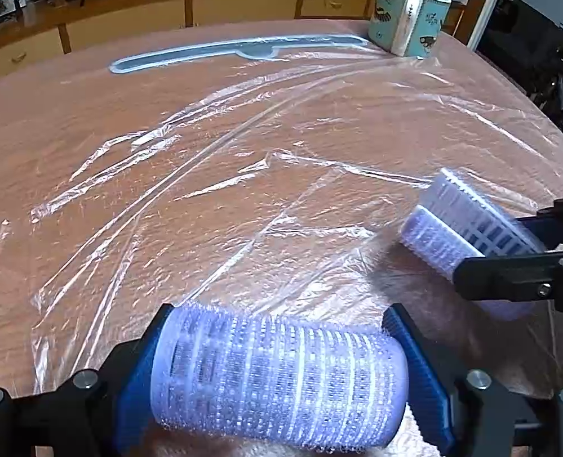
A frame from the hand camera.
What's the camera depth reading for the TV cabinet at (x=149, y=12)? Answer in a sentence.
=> The photo places the TV cabinet at (x=149, y=12) at a depth of 1.241 metres.
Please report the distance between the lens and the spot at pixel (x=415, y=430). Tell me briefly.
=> The spot at pixel (x=415, y=430) sits 0.130 metres from the camera.
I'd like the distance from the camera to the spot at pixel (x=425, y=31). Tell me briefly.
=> The spot at pixel (x=425, y=31) sits 0.314 metres from the camera.
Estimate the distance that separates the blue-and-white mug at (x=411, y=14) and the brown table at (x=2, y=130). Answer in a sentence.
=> The blue-and-white mug at (x=411, y=14) and the brown table at (x=2, y=130) are 0.401 metres apart.
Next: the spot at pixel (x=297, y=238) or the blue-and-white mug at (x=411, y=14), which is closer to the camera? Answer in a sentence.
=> In the depth comparison of the spot at pixel (x=297, y=238) and the blue-and-white mug at (x=411, y=14), the closer one is the spot at pixel (x=297, y=238).
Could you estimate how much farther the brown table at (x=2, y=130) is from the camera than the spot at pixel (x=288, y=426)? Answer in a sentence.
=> The camera's distance to the brown table at (x=2, y=130) is greater than its distance to the spot at pixel (x=288, y=426) by 0.131 metres.
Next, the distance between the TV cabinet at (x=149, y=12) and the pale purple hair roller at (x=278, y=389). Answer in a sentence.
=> Taking depth into account, the TV cabinet at (x=149, y=12) and the pale purple hair roller at (x=278, y=389) are 1.647 metres apart.
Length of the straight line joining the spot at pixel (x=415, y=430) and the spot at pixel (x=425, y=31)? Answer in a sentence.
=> The spot at pixel (x=425, y=31) lies at a distance from the spot at pixel (x=415, y=430) of about 0.375 metres.
